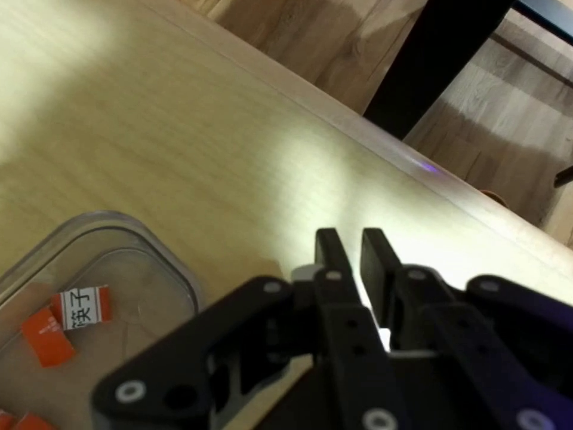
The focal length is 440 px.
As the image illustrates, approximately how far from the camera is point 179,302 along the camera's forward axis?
24.0cm

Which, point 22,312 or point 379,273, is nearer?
point 379,273

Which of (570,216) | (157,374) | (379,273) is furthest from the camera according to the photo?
(570,216)

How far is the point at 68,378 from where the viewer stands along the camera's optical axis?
0.223m

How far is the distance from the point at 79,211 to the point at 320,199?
0.460 ft

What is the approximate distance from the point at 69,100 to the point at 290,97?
0.137 meters

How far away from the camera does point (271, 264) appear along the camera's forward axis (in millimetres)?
252

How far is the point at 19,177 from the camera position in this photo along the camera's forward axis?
248 millimetres

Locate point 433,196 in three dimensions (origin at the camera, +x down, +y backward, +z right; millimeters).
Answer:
(-12, -276, 92)

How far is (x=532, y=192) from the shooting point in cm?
116.5

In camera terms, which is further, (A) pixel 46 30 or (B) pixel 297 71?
(B) pixel 297 71

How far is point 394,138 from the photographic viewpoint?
28.9 centimetres

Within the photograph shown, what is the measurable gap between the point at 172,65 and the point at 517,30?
52.55 inches

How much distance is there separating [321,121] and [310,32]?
3.461 ft

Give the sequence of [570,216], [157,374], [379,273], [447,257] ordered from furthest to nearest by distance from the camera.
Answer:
[570,216] > [447,257] > [379,273] > [157,374]

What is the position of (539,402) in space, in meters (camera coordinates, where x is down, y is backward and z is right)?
(0.031, -0.073, 0.042)

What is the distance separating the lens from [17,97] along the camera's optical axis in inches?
10.31

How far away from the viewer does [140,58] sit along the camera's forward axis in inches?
10.99

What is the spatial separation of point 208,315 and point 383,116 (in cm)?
65.8

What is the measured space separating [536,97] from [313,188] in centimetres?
122.8

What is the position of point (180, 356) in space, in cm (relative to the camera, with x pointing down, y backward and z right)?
(3.0, -9.3, -2.3)

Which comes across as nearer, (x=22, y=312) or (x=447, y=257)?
(x=22, y=312)

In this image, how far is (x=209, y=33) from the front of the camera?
0.291 m
